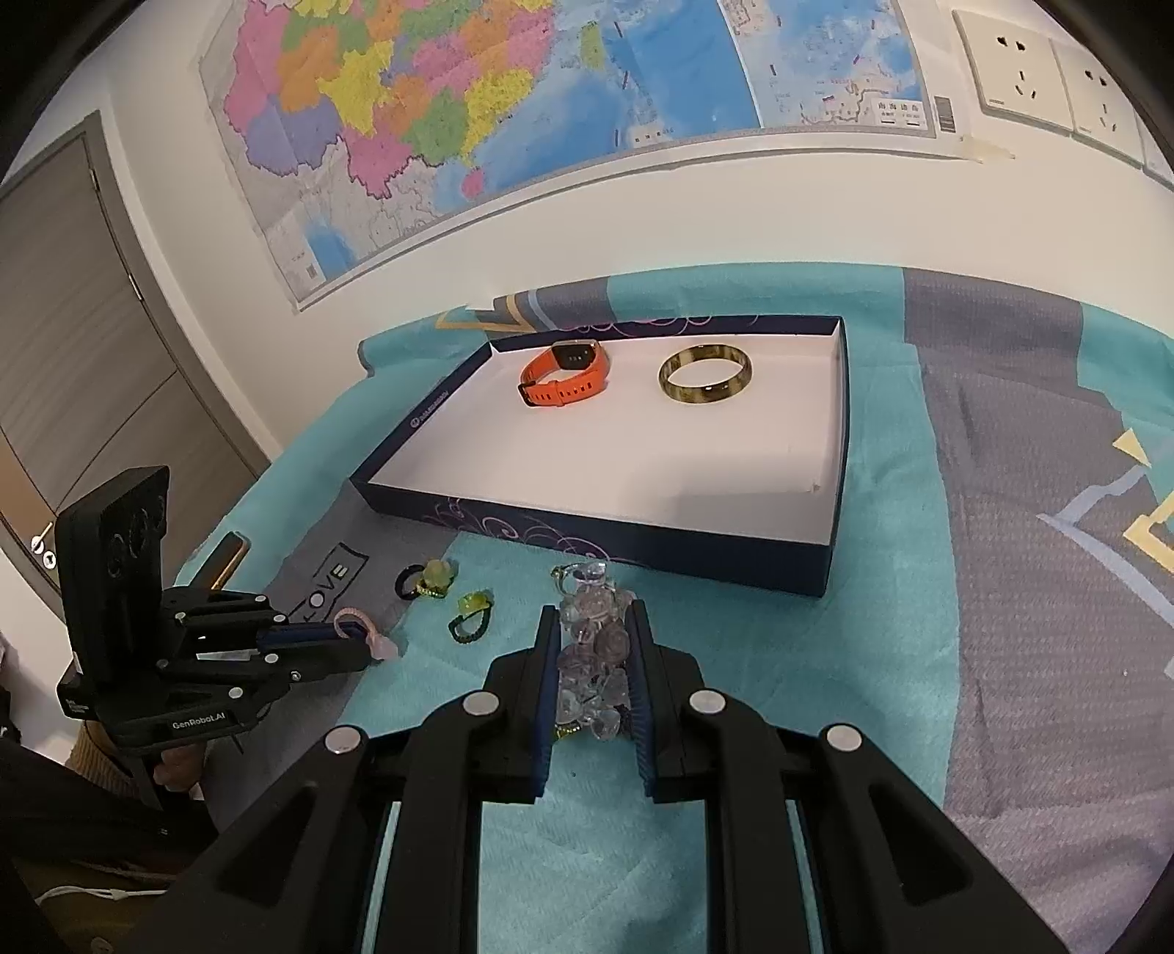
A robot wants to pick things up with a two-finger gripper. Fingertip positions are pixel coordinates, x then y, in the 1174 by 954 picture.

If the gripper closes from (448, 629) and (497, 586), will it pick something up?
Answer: No

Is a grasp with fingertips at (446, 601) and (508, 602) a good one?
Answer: Yes

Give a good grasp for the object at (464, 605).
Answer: [[473, 633], [474, 583]]

